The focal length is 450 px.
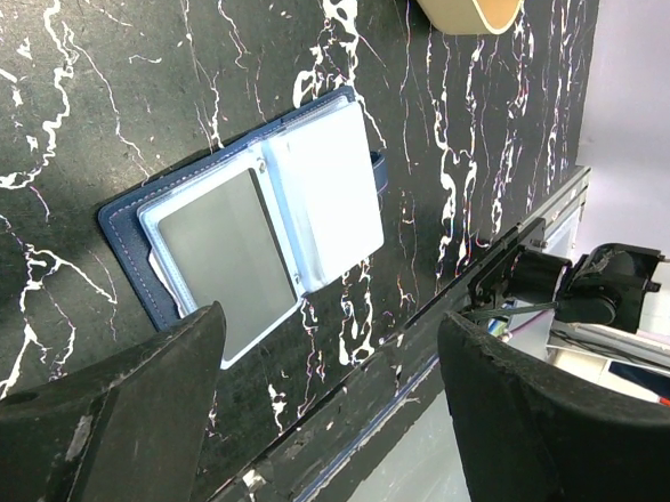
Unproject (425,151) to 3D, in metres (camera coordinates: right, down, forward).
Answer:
(0.068, -0.076, 0.341)

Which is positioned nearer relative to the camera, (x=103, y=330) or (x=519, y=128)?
(x=103, y=330)

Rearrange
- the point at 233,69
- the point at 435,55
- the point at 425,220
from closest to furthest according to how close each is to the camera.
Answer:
the point at 233,69, the point at 435,55, the point at 425,220

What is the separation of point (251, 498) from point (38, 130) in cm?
25.0

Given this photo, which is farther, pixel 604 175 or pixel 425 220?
pixel 604 175

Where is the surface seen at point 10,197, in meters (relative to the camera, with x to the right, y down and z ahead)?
(-0.110, -0.018, 0.151)

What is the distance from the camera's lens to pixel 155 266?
7.50 inches

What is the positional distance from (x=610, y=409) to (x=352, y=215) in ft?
0.67

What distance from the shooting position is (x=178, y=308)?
0.20m

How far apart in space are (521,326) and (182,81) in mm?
557

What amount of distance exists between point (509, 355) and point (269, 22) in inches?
7.31

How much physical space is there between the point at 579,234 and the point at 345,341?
1.996ft

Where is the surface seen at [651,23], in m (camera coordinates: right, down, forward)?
(0.407, -0.293, 0.576)

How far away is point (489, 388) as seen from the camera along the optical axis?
0.10 m

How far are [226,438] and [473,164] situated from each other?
0.30 metres

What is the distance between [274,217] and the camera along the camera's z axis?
0.23 metres

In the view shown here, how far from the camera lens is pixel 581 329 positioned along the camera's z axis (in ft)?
2.62

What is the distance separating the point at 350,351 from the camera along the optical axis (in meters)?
0.33

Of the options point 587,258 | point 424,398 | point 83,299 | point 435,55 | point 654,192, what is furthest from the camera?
point 654,192

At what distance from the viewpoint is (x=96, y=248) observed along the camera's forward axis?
6.92 inches

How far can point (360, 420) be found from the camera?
1.214 feet

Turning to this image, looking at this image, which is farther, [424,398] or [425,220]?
[424,398]

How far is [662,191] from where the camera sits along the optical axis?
2.140ft
